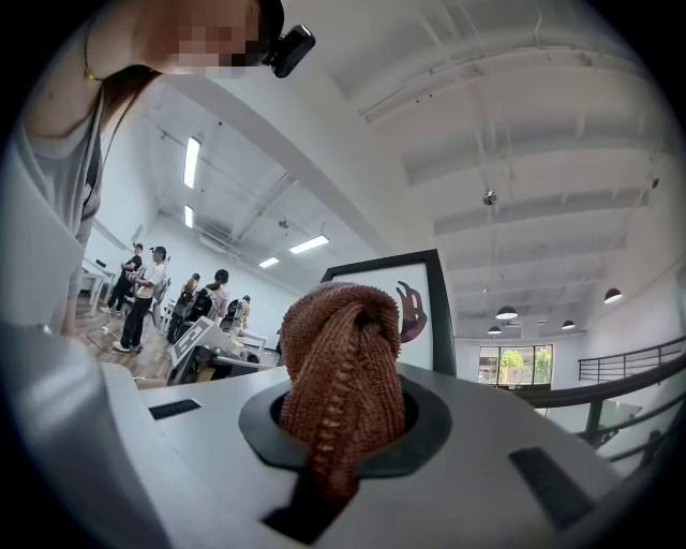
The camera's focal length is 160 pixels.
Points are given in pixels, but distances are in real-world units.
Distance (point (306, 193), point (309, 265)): 11.6 ft
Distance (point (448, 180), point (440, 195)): 1.2 ft
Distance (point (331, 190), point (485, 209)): 10.4 ft
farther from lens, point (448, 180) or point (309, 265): Point (309, 265)
